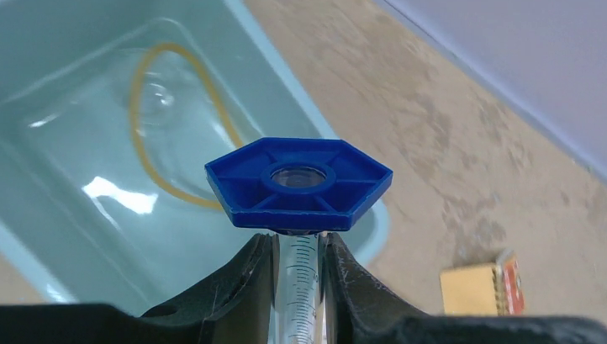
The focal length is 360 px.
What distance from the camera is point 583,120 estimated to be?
0.533 m

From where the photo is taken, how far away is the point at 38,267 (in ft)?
0.700

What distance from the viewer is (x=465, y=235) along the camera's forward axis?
502mm

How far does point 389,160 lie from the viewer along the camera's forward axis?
468mm

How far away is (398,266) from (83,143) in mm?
380

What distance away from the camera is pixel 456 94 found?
515mm

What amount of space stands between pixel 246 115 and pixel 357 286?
0.300 meters

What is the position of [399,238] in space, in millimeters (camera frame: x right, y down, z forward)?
(126, 87, 464)

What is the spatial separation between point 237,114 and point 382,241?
0.650 ft

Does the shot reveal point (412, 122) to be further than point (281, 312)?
Yes

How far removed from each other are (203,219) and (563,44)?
0.472 metres

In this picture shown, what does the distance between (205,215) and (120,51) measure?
0.176 m

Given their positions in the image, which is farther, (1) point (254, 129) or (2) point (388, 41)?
(2) point (388, 41)

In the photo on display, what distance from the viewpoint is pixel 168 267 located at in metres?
0.365

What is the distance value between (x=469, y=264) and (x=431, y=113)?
0.220 metres

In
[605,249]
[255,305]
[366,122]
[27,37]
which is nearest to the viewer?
[255,305]

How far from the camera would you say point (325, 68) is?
44.6 centimetres

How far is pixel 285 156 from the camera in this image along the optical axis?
12.7 centimetres

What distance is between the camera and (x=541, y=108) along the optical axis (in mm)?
550

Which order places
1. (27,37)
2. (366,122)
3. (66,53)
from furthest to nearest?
1. (366,122)
2. (66,53)
3. (27,37)

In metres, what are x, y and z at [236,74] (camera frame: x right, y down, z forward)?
(-0.059, -0.086, 0.323)

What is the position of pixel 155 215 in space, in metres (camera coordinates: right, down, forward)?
(-0.148, 0.044, 0.366)
